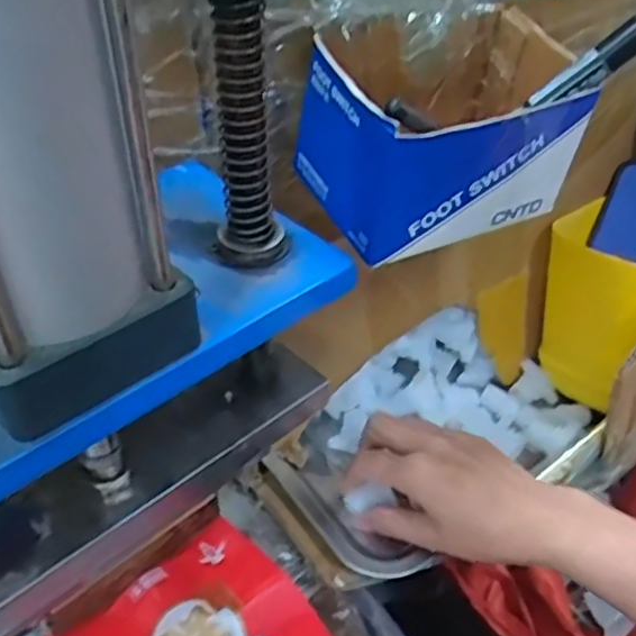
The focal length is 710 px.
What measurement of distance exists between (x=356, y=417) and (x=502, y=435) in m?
0.110

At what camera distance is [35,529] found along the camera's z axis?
30.5 centimetres

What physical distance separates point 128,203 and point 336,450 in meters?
0.313

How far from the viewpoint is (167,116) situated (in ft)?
1.181

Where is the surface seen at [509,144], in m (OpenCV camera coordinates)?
(0.086, -0.077, 0.317)

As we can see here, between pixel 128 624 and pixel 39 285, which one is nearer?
pixel 39 285

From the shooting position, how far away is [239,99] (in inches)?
10.61

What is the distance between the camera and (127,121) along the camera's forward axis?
212 mm

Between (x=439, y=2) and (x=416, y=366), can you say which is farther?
(x=416, y=366)

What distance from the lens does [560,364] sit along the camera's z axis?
20.55 inches

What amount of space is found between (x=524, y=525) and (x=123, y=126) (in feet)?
0.971

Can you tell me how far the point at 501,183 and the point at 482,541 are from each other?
0.199 meters

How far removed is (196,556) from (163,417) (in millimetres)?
98

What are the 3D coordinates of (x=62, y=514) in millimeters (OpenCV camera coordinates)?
(-111, 86, 311)

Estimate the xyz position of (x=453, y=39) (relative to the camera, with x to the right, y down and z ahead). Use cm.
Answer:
(7.1, -14.5, 37.4)

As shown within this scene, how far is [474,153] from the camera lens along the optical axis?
312 millimetres

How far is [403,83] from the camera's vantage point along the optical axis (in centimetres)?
37.2

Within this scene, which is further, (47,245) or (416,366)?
(416,366)

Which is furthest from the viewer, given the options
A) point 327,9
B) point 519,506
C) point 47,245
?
point 519,506

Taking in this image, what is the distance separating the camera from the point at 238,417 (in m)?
0.355

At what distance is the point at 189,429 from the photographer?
0.348 metres

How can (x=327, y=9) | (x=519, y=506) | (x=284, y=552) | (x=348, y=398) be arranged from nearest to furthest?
(x=327, y=9) < (x=519, y=506) < (x=284, y=552) < (x=348, y=398)

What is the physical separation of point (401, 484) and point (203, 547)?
0.121m
